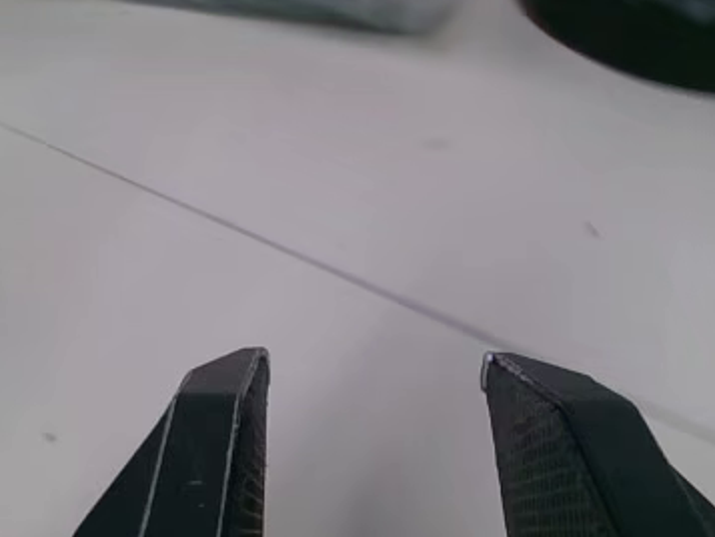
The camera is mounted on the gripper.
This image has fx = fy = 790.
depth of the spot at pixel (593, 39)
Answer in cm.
34 centimeters.
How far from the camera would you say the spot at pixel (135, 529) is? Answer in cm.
6 centimeters.
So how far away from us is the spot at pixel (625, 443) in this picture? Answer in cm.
7 centimeters.
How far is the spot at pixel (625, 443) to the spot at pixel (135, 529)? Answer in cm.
4 centimeters.
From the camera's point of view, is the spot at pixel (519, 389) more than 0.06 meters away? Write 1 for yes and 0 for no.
1
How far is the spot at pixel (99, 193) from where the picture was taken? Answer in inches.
11 inches.
